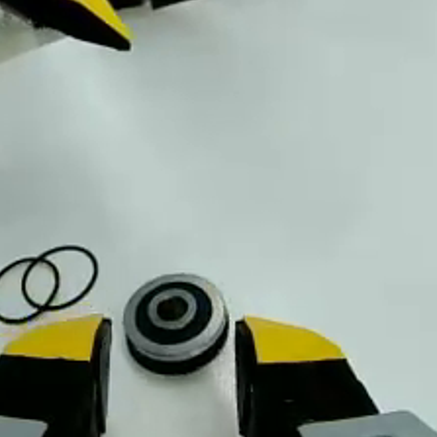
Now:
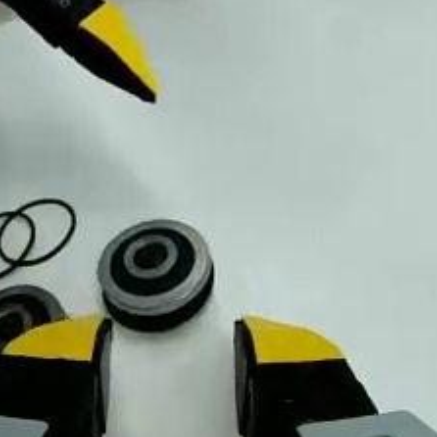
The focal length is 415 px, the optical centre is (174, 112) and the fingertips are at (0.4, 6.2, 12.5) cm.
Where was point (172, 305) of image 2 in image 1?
[191, 353]
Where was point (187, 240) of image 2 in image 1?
[204, 292]
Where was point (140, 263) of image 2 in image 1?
[162, 315]
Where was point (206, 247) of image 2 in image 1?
[221, 298]
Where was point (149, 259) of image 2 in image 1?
[171, 311]
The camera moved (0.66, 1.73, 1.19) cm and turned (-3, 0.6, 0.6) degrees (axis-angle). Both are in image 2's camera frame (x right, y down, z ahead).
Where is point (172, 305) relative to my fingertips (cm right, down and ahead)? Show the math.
Same point in image 1: (191, 353)
Lens distortion: too large to triangulate
Depth ≈ 12.8 cm
Right of the camera ≈ -0.1 cm
Down from the camera ≈ 6.4 cm
From the fingertips = (right, down, depth) - fingertips = (-0.1, 6.4, 12.8) - (0.4, 6.2, 12.5) = (-0.5, 0.2, 0.3) cm
Between the fingers? yes
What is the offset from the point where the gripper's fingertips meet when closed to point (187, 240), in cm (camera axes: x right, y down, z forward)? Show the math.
Same point in image 1: (204, 292)
Lens distortion: too large to triangulate
Depth ≈ 14.7 cm
Right of the camera ≈ 0.5 cm
Down from the camera ≈ 4.7 cm
From the fingertips = (right, down, depth) - fingertips = (0.5, 4.7, 14.7) - (0.4, 6.2, 12.5) = (0.1, -1.5, 2.2) cm
Between the fingers? no
